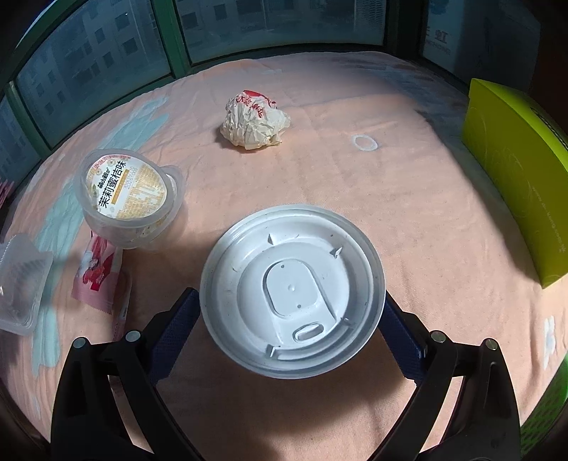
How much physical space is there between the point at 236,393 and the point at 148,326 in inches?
2.34

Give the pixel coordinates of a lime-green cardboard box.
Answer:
(515, 184)

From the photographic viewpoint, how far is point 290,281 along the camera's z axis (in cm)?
11.9

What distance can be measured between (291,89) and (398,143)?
0.577ft

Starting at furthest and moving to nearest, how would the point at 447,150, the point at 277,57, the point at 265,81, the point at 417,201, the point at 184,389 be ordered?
the point at 277,57, the point at 265,81, the point at 447,150, the point at 417,201, the point at 184,389

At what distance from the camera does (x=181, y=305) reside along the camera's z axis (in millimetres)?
90

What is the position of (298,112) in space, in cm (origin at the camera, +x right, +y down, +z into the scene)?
(1.5, -13.4, 22.6)

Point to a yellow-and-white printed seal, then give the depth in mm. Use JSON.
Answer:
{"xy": [128, 199], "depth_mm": 105}

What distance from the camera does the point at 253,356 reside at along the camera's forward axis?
0.091 m

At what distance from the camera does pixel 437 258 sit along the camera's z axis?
119mm

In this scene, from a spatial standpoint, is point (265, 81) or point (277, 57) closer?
point (265, 81)

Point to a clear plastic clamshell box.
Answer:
[21, 284]

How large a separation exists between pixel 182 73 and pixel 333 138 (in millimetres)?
483

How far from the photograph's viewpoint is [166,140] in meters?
0.229

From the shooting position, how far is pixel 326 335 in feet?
0.330

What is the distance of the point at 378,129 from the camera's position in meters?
0.199

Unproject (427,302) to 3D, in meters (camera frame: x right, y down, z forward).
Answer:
(0.085, 0.044, 0.105)

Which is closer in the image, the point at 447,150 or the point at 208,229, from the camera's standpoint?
the point at 208,229

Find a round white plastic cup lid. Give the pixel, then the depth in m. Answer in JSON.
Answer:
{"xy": [291, 291], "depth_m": 0.115}

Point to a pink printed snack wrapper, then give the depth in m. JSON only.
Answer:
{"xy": [99, 273], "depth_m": 0.114}

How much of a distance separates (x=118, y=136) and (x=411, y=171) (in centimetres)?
44.1

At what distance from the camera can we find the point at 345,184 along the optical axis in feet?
0.524
